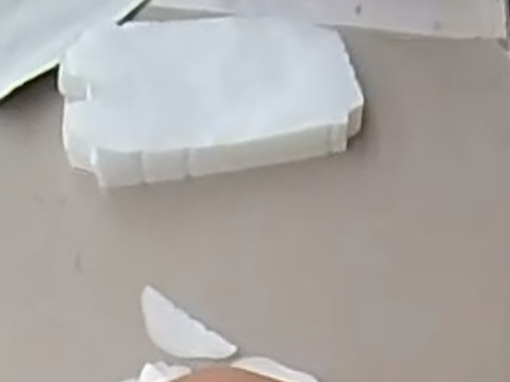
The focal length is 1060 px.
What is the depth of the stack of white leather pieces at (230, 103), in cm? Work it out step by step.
Edge pixels: (62, 113), (356, 74)
True size ≈ 12.5 cm
Size in the image = √((356 - 62)² + (113 - 74)²) = 297 px
Depth = focal length × true size / size in the image = 1060 × 12.5 / 297 = 44.6 cm
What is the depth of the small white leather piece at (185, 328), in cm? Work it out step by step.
Edge pixels: (141, 292), (234, 357)
True size ≈ 4.1 cm
Size in the image = √((234 - 141)² + (357 - 292)²) = 113 px
Depth = focal length × true size / size in the image = 1060 × 4.1 / 113 = 38.5 cm
